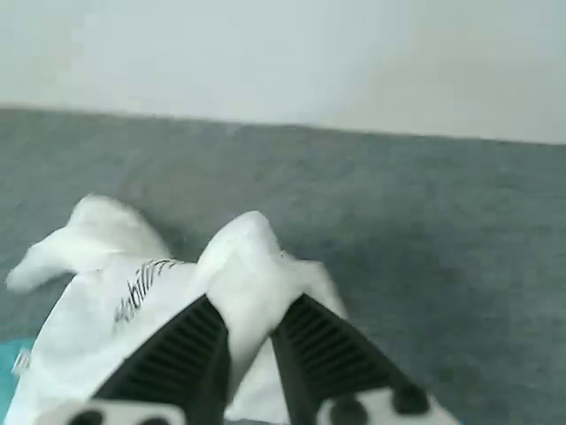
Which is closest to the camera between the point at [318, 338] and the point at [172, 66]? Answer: the point at [318, 338]
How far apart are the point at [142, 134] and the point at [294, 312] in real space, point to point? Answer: approx. 35.6cm
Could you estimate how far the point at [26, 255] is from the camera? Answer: approx. 34.9cm
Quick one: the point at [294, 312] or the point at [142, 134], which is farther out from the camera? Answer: the point at [142, 134]
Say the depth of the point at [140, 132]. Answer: approx. 41.7cm
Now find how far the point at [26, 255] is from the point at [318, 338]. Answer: approx. 34.1cm
